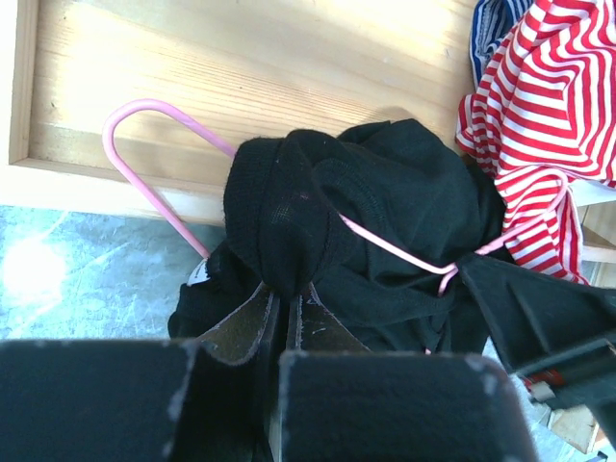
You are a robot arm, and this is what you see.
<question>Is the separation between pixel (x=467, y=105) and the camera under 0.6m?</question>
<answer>yes</answer>
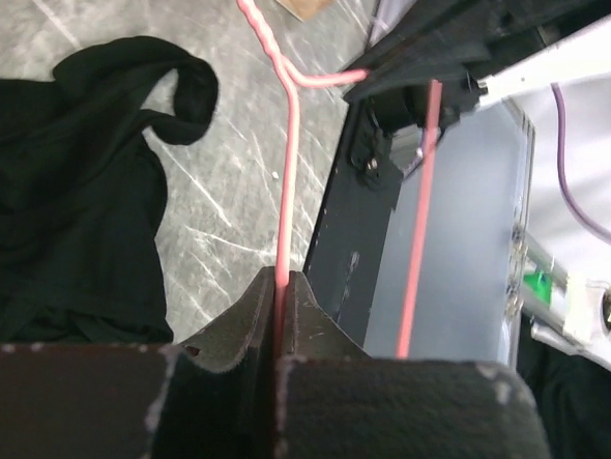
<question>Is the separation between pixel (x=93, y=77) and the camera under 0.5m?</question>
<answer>yes</answer>
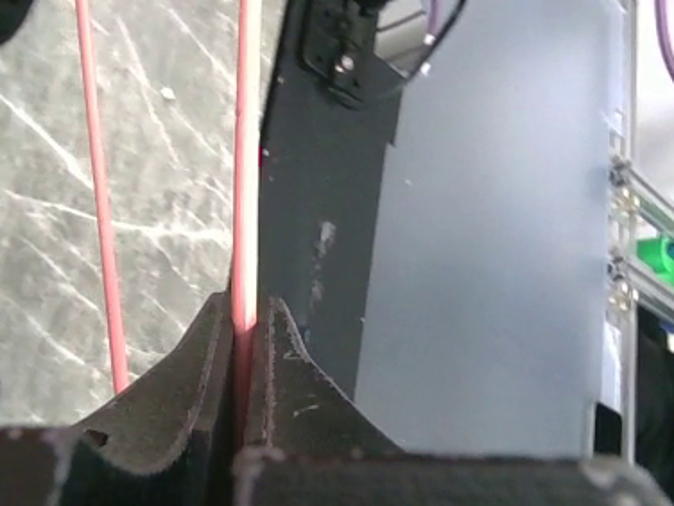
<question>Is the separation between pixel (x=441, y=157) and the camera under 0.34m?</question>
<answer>no</answer>
